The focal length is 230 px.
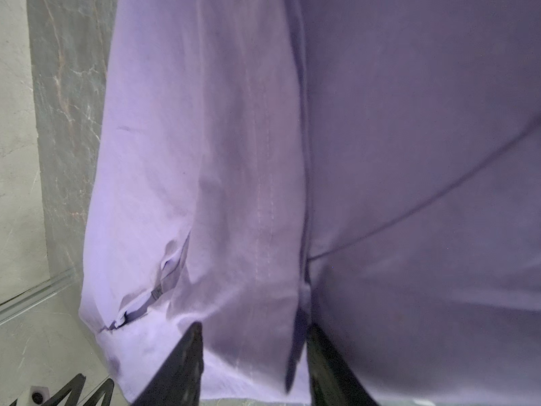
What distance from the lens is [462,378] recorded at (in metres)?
0.087

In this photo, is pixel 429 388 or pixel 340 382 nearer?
pixel 340 382

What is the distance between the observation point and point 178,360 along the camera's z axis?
7.0 cm

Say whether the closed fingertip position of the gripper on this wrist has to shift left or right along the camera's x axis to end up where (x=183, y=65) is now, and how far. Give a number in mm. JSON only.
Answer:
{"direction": "left", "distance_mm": 33}

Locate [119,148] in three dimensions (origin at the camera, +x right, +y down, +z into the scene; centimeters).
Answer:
(-11.1, -3.7, 15.9)

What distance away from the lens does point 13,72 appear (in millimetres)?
212

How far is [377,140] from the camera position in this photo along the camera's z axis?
0.079 m

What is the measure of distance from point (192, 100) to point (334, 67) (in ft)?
0.220

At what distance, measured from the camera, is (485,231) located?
7.3 centimetres

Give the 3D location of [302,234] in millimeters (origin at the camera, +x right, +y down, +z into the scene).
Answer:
(13, 12, 97)

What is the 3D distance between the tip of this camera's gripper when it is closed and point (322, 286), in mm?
36

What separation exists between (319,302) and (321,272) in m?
0.014

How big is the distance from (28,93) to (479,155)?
0.381m

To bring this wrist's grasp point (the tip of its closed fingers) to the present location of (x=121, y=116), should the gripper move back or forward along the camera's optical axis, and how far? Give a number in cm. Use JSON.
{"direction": "forward", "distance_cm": 5.1}

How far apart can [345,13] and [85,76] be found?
178mm

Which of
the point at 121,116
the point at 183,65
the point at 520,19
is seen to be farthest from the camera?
the point at 121,116

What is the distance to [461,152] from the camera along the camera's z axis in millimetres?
70

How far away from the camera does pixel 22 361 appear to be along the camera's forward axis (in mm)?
512

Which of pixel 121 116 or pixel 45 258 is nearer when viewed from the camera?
pixel 121 116

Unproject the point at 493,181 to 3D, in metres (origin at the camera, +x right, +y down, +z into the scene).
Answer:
(0.062, -0.006, 0.069)

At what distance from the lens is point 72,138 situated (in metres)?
0.196

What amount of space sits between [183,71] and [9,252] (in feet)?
1.850

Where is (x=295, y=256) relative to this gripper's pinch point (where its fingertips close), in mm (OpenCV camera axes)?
(18, -29, 6)

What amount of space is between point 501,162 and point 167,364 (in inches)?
4.35

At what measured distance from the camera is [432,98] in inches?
2.71

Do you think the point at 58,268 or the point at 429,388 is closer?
the point at 429,388

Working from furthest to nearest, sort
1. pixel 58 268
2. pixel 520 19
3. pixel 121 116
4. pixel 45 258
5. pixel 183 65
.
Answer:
pixel 45 258
pixel 58 268
pixel 121 116
pixel 183 65
pixel 520 19
